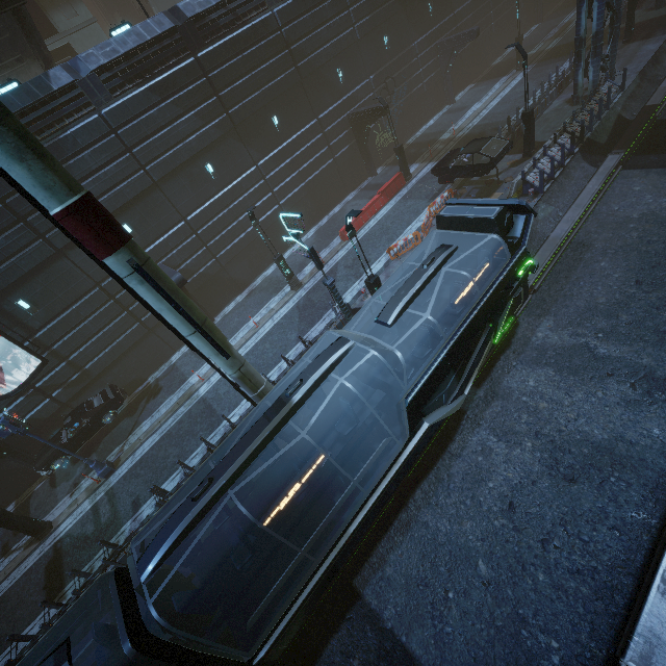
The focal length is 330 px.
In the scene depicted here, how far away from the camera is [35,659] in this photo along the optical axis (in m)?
11.2

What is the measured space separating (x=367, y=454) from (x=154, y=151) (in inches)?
745

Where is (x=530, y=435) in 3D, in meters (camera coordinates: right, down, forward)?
(6.40, 3.33, 10.80)

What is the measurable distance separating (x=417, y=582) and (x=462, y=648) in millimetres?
1644

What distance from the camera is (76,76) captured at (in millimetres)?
15789

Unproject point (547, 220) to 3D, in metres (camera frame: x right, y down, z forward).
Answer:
(10.76, -5.65, 16.67)

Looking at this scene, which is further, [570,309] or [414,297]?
[570,309]

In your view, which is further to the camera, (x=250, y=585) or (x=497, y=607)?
(x=497, y=607)

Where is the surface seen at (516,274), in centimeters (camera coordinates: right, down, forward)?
(579, -185, 1049)

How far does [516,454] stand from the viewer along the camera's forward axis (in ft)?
34.8

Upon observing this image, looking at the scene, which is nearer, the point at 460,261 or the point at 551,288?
the point at 460,261

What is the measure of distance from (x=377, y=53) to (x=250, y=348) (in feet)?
80.3

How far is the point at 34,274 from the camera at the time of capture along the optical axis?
16.5m

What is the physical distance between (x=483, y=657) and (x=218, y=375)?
15.4m

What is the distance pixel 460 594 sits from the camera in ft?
29.3

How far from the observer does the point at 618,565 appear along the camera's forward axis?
8086 millimetres

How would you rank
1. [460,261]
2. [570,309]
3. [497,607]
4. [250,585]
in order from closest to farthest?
[250,585], [497,607], [460,261], [570,309]

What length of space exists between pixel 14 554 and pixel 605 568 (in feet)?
76.9

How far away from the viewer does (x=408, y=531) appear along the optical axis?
10.5 metres

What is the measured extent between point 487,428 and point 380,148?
2531 cm

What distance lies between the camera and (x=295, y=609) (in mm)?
7688

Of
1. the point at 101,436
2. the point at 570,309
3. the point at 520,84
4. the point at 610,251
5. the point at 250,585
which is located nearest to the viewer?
the point at 250,585

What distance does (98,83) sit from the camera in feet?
52.9
